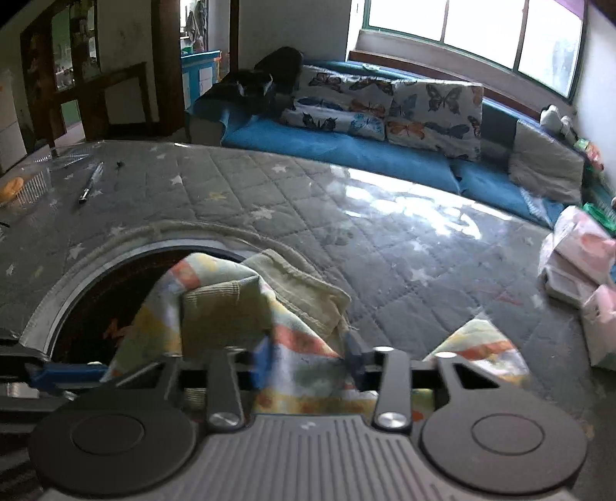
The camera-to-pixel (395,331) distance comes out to 22.1 cm.
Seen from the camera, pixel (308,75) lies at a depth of 145.7 cm.
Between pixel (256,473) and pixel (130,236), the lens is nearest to pixel (256,473).
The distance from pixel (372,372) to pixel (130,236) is 30.2 cm.
